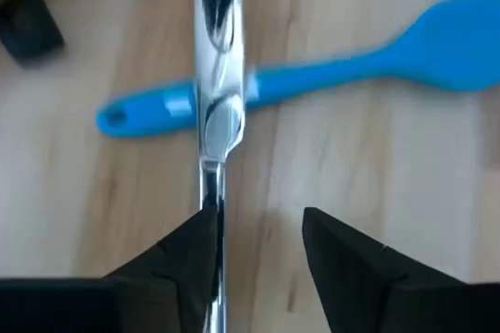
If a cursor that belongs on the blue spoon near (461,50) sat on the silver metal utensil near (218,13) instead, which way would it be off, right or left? Left
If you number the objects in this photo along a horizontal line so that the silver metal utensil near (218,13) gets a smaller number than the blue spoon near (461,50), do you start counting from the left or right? Left
